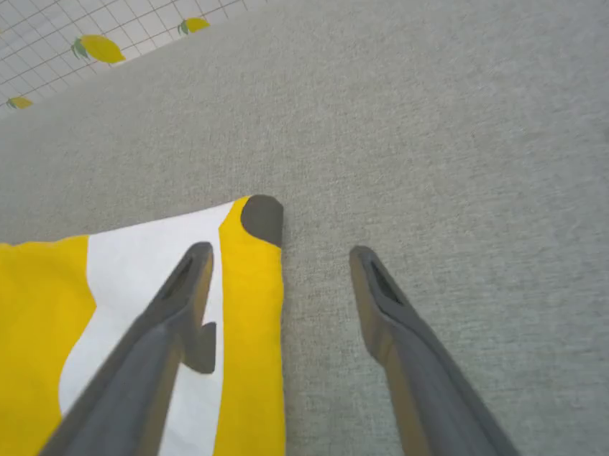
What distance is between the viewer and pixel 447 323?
0.141 meters

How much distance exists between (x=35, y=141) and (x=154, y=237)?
26.5 cm

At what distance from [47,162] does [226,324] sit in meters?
0.267

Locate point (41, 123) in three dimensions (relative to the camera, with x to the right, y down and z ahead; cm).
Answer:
(-28.1, -11.3, 35.0)

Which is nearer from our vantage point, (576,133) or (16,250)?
(576,133)

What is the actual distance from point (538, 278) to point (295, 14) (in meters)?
0.273

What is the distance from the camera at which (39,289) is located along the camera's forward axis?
7.02 inches

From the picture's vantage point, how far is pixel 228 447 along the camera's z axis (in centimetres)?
12.5

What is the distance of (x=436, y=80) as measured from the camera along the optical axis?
202mm

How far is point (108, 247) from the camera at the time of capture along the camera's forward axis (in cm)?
17.5

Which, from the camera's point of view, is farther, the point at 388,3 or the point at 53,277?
the point at 388,3

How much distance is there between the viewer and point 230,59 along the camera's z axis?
0.286 meters

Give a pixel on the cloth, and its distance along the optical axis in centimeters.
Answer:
(11, 310), 17.9 centimeters

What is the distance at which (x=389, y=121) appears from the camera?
0.196 m

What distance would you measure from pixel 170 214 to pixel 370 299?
155 mm

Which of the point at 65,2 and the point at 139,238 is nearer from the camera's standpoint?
the point at 139,238

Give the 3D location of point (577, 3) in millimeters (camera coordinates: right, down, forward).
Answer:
(152, -125, 204)

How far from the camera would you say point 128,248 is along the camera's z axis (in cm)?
17.3
